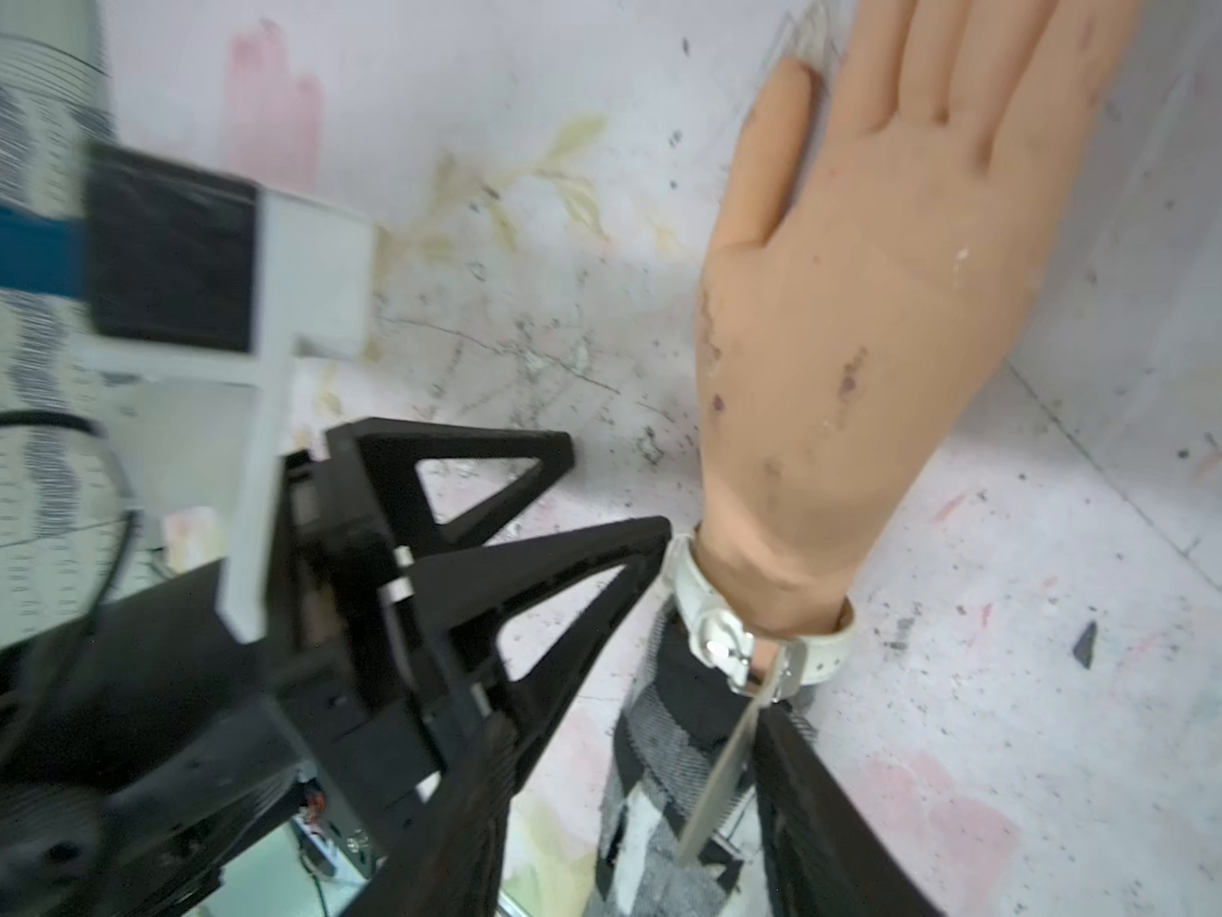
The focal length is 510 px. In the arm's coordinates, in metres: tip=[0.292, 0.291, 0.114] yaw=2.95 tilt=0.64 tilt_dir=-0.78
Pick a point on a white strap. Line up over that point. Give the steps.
White strap: at (722, 641)
Going straight down, the gripper lands at: (727, 632)
Error right in the picture ~ -0.001 m
Error up in the picture ~ -0.003 m
Picture right, in the arm's axes = (cos(yaw), sin(yaw)) = (cos(2.95), sin(2.95)) = (-0.982, 0.190)
Picture up, in the arm's axes = (-sin(yaw), cos(yaw)) = (-0.190, -0.982)
Move = error right * picture right + error up * picture up = -0.001 * (-0.982, 0.190) + (-0.003) * (-0.190, -0.982) = (0.002, 0.003) m
Goal = tip + move = (0.292, 0.291) + (0.002, 0.003) = (0.294, 0.294) m
Length of the move = sqrt(0.002**2 + 0.003**2) = 0.004 m
Lined up before moving (within 0.02 m)? 0.004 < 0.02, so yes
